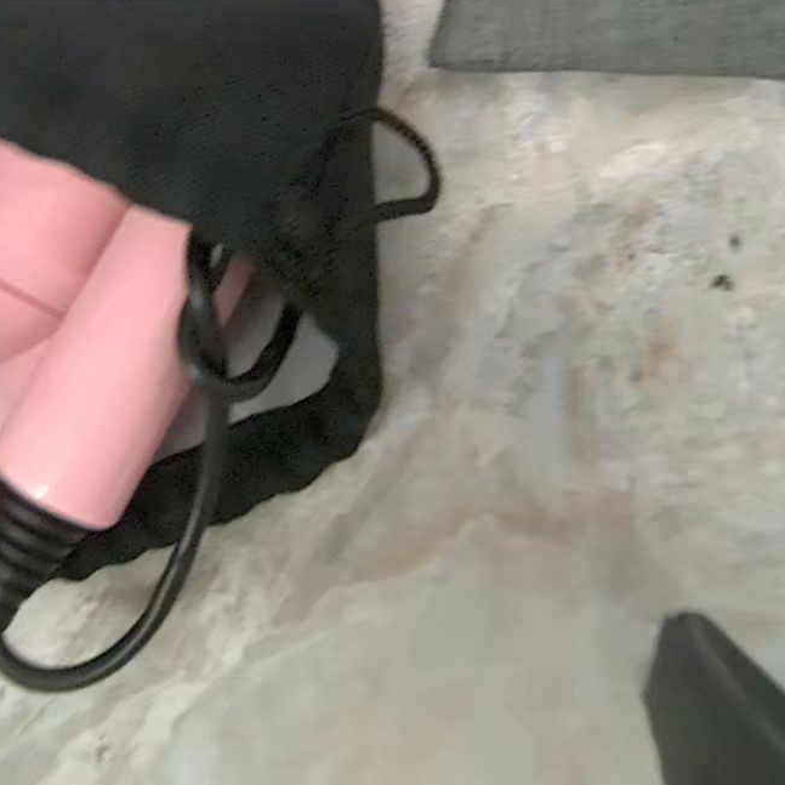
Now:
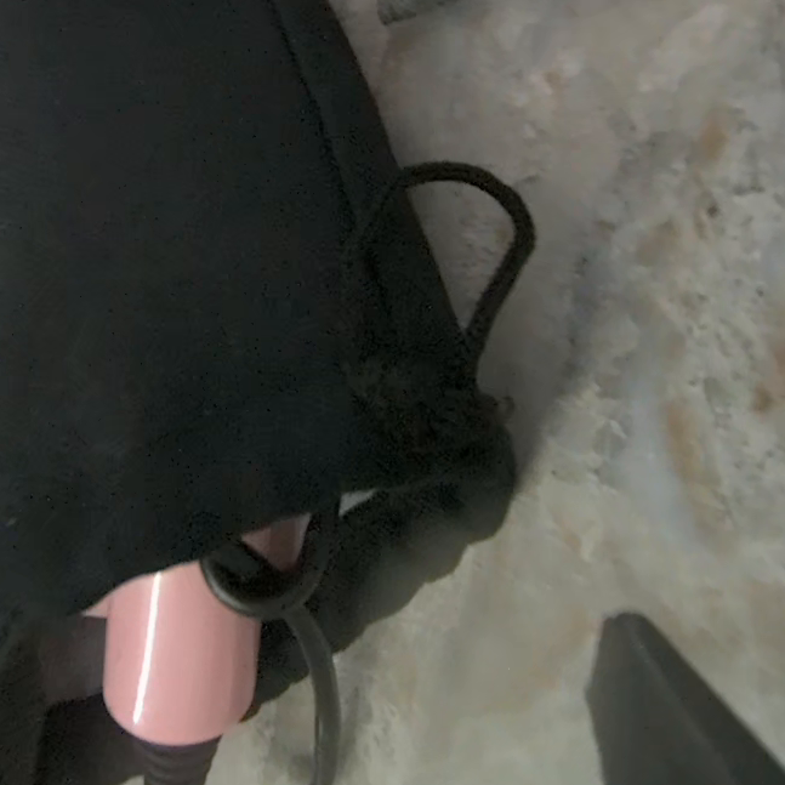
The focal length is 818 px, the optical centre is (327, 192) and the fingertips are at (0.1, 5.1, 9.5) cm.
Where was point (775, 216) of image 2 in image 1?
[669, 269]
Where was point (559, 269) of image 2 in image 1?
[512, 268]
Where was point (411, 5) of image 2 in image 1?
[459, 62]
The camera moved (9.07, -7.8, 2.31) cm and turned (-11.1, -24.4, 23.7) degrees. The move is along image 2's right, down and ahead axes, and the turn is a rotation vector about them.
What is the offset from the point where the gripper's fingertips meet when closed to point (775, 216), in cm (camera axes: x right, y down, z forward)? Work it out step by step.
Match in image 1: (669, 269)
Lens distortion: small
With the camera's turn undone = (669, 269) rotated by (11.1, 24.4, -23.7) degrees = (1175, -180)
Shift in x = 1175 − 775 = 400 px
Pixels from centre = 1175 − 327 = 848 px
Depth = (focal length × move right − pixels from centre × move ahead) / shift = (818 × 9.07 − 848 × 2.31) / 400 = (7419.26 − 1958.88) / 400 = 5460.38 / 400 = 13.7 cm
Right of the camera = (x − centre x) × depth / focal length = (775 − 327) × 13.7 / 818 = 7.5 cm
Down from the camera = (y − centre y) × depth / focal length = (216 − 192) × 13.7 / 818 = 0.4 cm
From the fingertips = (right, down, depth) − fingertips = (7.5, 0.4, 13.7) − (0.1, 5.1, 9.5) = (7.4, -4.7, 4.2) cm
Between the fingers? no
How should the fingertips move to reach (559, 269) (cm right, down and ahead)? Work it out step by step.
Match in image 1: (512, 268)
Lens distortion: small
With the camera's turn undone = (512, 268) rotated by (11.1, 24.4, -23.7) degrees = (924, -74)
Shift in x = 924 − 559 = 365 px
Pixels from centre = 924 − 327 = 597 px
Depth = (focal length × move right − pixels from centre × move ahead) / shift = (818 × 9.07 − 597 × 2.31) / 365 = (7419.26 − 1379.07) / 365 = 6040.19 / 365 = 16.5 cm
Right of the camera = (x − centre x) × depth / focal length = (559 − 327) × 16.5 / 818 = 4.7 cm
Down from the camera = (y − centre y) × depth / focal length = (269 − 192) × 16.5 / 818 = 1.6 cm
From the fingertips = (right, down, depth) − fingertips = (4.7, 1.6, 16.5) − (0.1, 5.1, 9.5) = (4.6, -3.5, 7.0) cm
Between the fingers? no
